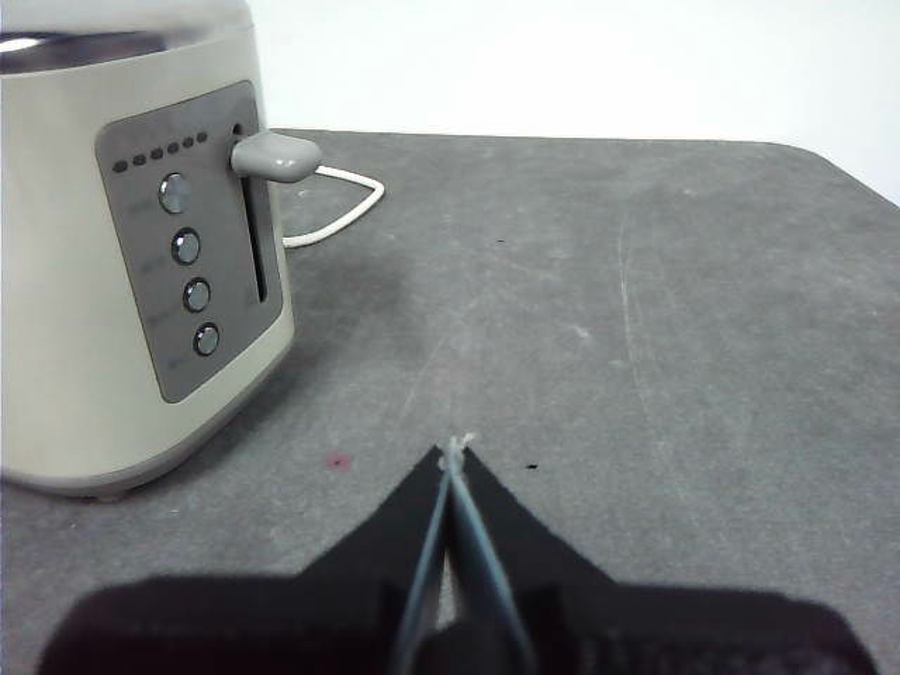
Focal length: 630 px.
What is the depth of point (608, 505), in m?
0.271
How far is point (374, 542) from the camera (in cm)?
8.9
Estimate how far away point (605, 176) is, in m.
0.618
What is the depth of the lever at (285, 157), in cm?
23.2
